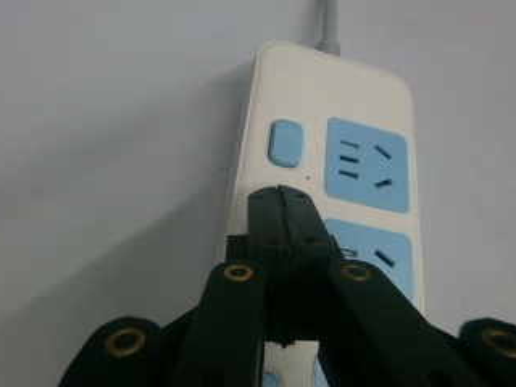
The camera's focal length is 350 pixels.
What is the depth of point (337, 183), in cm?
13.0
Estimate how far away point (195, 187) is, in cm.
14.7
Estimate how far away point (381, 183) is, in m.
0.14
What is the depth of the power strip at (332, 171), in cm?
13.5
